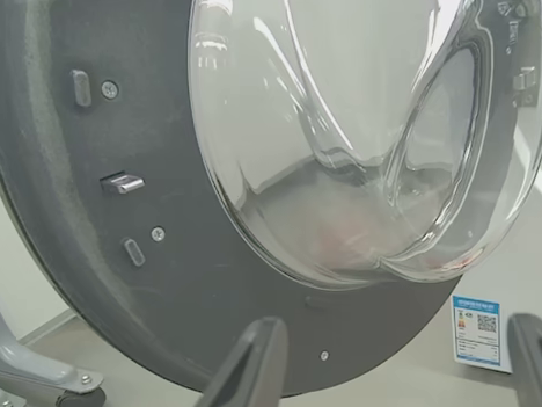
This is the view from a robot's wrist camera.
Question: How far into the scene is pixel (336,338), counting from the camera?
Answer: about 41.4 cm

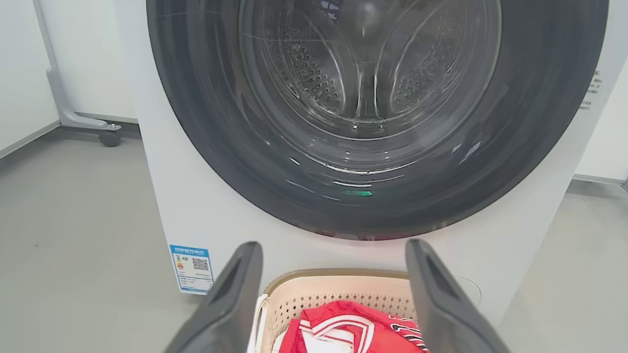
Question: How far into the scene is the steel drum seen at (364,75), counting from the camera?
Answer: about 50.1 cm

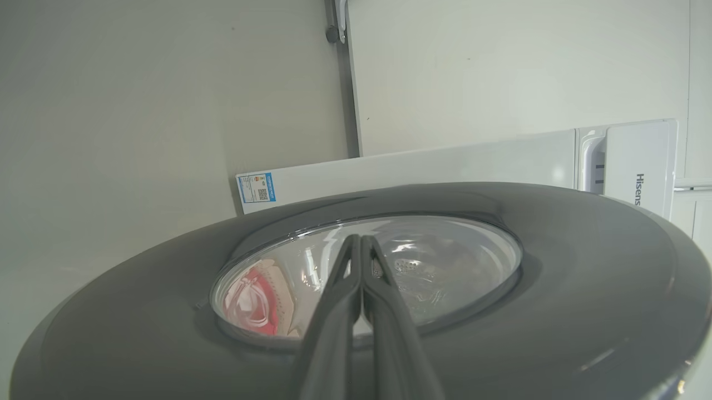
Question: How far into the scene is pixel (373,168), counting from the camera?
Answer: about 48.8 cm

